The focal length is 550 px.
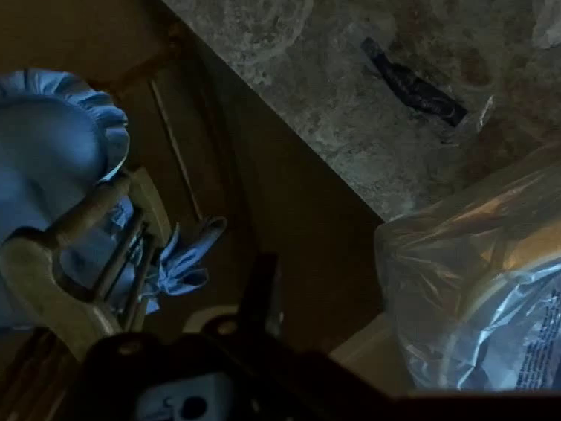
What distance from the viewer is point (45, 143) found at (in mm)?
787

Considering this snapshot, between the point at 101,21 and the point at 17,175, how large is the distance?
1.637ft

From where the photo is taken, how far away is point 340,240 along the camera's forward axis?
1.233 metres

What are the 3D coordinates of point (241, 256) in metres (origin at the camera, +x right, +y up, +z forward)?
(-0.089, -0.105, 1.276)

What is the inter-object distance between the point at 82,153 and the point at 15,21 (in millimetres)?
629

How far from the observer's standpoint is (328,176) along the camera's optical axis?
117.9 centimetres

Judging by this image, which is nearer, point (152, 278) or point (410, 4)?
point (410, 4)

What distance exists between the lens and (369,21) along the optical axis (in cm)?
53.6

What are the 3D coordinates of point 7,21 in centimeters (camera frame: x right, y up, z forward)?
(-58.8, 41.2, 123.3)

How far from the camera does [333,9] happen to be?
54.0 centimetres

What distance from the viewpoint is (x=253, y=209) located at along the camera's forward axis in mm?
1246

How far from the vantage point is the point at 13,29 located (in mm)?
1236

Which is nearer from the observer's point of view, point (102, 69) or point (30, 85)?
point (30, 85)

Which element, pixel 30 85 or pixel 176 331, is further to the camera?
pixel 176 331

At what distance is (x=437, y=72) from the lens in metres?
0.538

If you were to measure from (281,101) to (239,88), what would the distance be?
22.51 inches

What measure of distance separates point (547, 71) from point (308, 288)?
0.871 m

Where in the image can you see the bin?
(443, 285)
